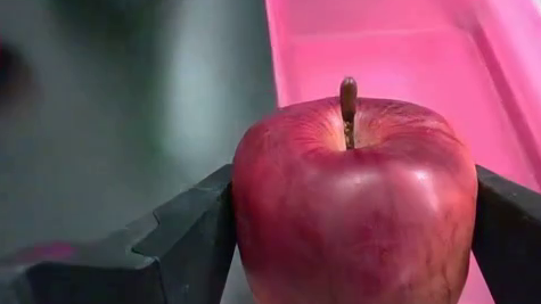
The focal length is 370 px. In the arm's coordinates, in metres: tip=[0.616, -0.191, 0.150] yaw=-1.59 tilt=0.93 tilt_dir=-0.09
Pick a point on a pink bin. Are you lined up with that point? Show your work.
Pink bin: pixel (462, 67)
Going straight down, the gripper lands at: (359, 184)
Error right in the image: about 0.116 m
Error up in the image: about 0.160 m
Image right, in the arm's axes = (cos(yaw), sin(yaw)) = (cos(-1.59), sin(-1.59)) = (-0.019, -1.000)
Image up, in the arm's axes = (-sin(yaw), cos(yaw)) = (1.000, -0.019)
Move = error right * image right + error up * image up = 0.116 * (-0.019, -1.000) + 0.160 * (1.000, -0.019) = (0.158, -0.119) m
New position = tip + move = (0.616, -0.191) + (0.158, -0.119) = (0.774, -0.310) m
Distance to move = sqrt(0.158^2 + (-0.119)^2) = 0.198 m
Lined up (within 0.02 m)? 0.198 >= 0.02, so no
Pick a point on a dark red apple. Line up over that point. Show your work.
Dark red apple: pixel (355, 204)
Going straight down, the gripper lands at: (359, 184)
Error right in the image: about -0.007 m
Error up in the image: about -0.017 m
Image right, in the arm's axes = (cos(yaw), sin(yaw)) = (cos(-1.59), sin(-1.59)) = (-0.019, -1.000)
Image up, in the arm's axes = (-sin(yaw), cos(yaw)) = (1.000, -0.019)
Move = error right * image right + error up * image up = -0.007 * (-0.019, -1.000) + (-0.017) * (1.000, -0.019) = (-0.017, 0.007) m
New position = tip + move = (0.616, -0.191) + (-0.017, 0.007) = (0.599, -0.184) m
Distance to move = sqrt((-0.017)^2 + 0.007^2) = 0.018 m
Already lined up (within 0.02 m)? 0.018 < 0.02, so yes
